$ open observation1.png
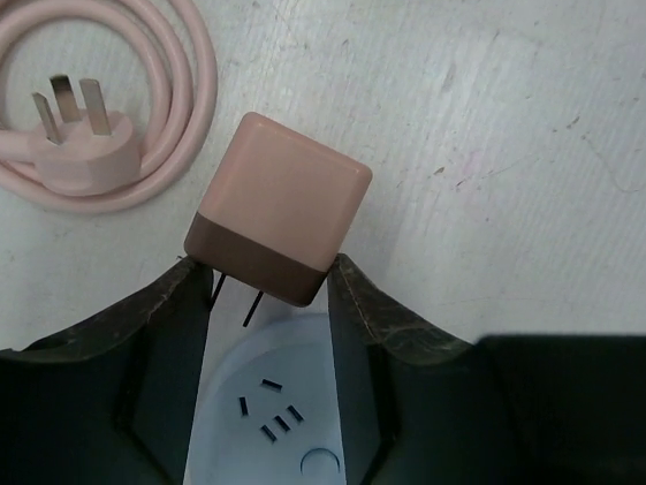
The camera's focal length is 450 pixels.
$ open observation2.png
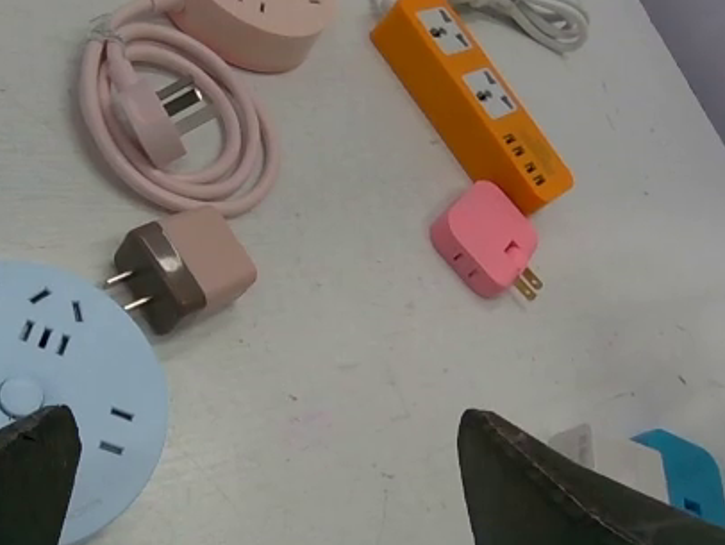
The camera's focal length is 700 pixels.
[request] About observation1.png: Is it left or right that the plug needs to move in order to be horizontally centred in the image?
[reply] right
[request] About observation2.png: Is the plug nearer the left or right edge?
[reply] left
